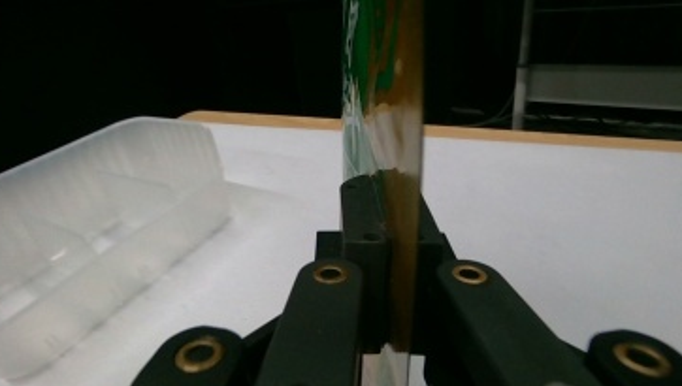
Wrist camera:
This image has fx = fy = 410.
From the look of it, pixel 159,149 is 424 mm from the camera.
Pixel 159,228 appears at a camera distance of 327 mm.
Of pixel 522,6 and pixel 443,371, the shallower in depth is pixel 443,371.
